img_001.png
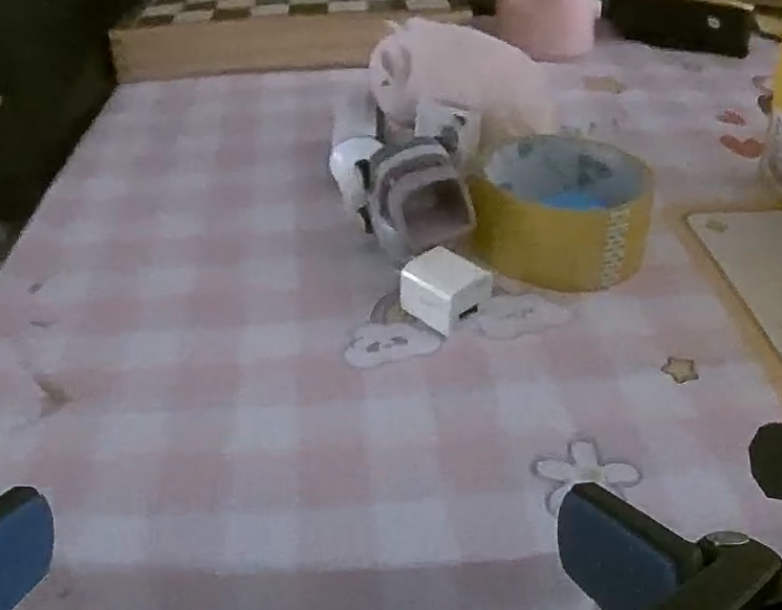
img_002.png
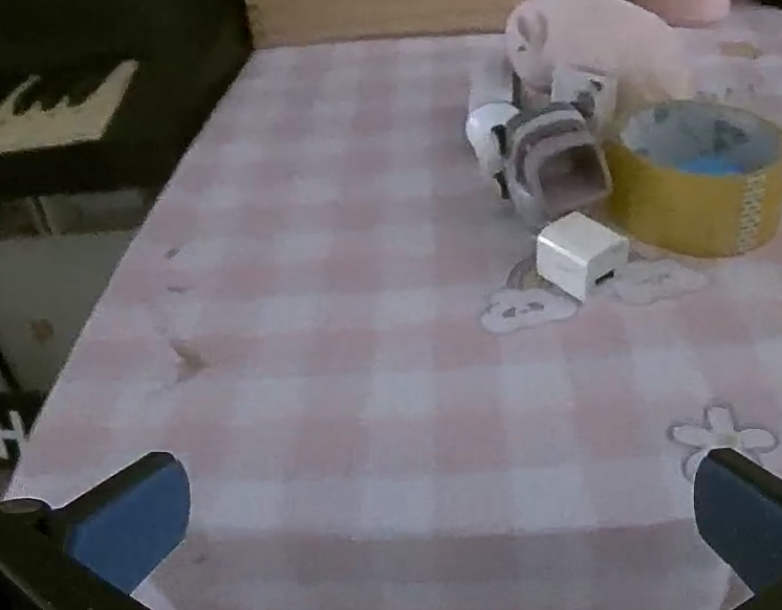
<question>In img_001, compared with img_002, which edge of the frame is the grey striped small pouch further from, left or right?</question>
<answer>right</answer>
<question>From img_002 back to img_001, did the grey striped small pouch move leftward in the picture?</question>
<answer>yes</answer>
